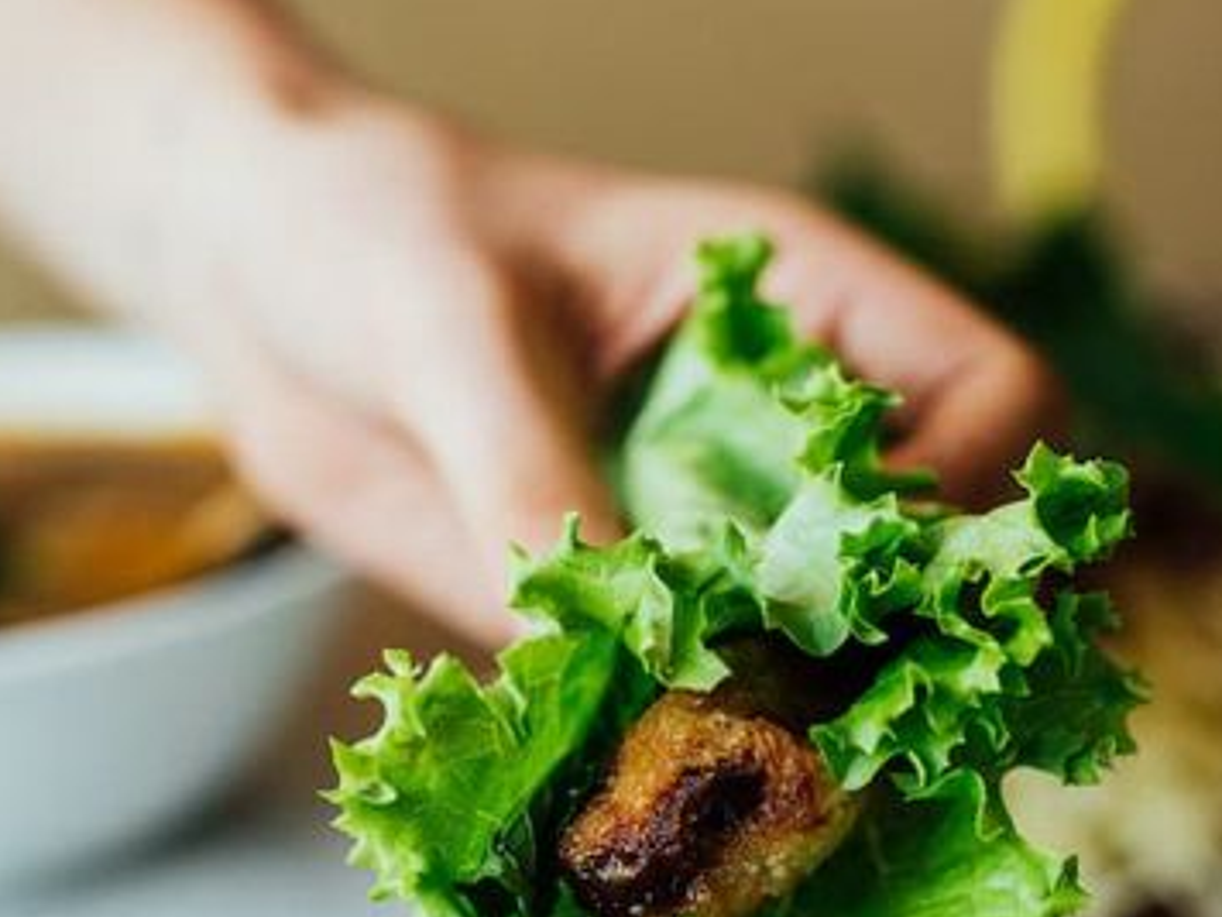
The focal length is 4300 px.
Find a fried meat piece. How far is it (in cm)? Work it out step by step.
Position in the image: (708, 808)
Endpoints: (592, 915), (811, 712)
Size in pixels = √((811 - 592)² + (915 - 712)²) = 299 px
Real size ≈ 4.2 cm
Distance from the camera = focal length × real size / size in pixels = 4300 × 4.2 / 299 = 60.4 cm
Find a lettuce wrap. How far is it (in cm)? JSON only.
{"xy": [880, 908], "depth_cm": 62.7}
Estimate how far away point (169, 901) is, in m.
0.94
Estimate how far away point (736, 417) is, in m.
0.71
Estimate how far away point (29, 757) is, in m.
0.90
